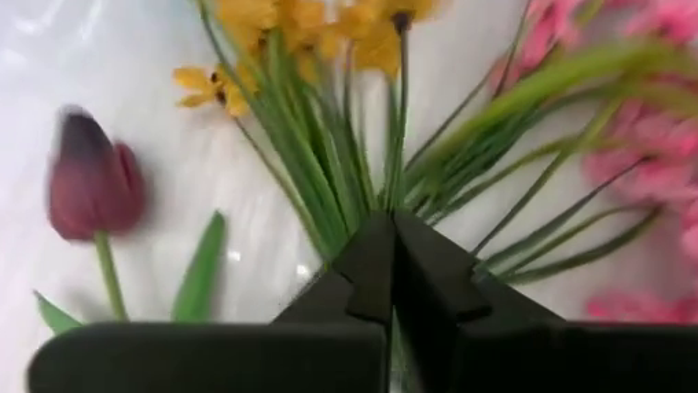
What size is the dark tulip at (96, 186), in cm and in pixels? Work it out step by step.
Real size ≈ 4.5 cm
Endpoints: (96, 122), (96, 231)
Size in the image = 231 − 122 = 109 px
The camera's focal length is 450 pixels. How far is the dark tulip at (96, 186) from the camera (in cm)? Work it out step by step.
Depth = focal length × real size ÷ size in the image = 450 × 4.5 ÷ 109 = 18.6 cm
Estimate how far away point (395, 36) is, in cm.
16.3
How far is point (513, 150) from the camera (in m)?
0.20
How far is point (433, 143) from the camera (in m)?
0.21
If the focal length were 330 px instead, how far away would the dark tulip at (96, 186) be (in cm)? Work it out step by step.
Depth = focal length × real size ÷ size in the image = 330 × 4.5 ÷ 109 = 13.6 cm
